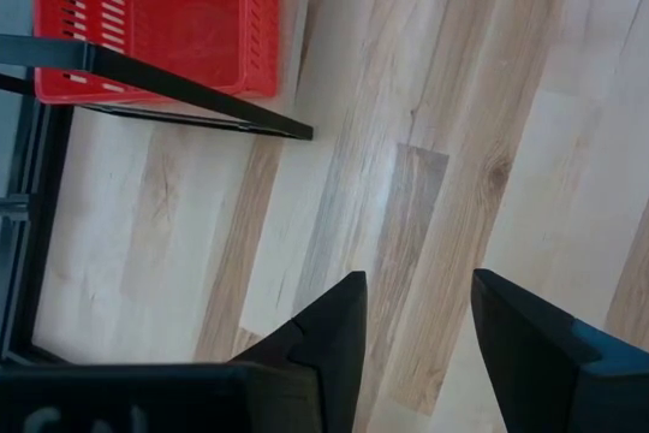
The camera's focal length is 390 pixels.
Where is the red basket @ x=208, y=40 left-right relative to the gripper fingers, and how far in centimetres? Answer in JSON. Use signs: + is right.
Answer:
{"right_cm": -15.2}
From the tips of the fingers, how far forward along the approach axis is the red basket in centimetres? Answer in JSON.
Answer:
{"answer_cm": 24.5}
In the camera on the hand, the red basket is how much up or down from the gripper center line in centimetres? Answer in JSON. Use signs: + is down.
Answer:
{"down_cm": -8.6}
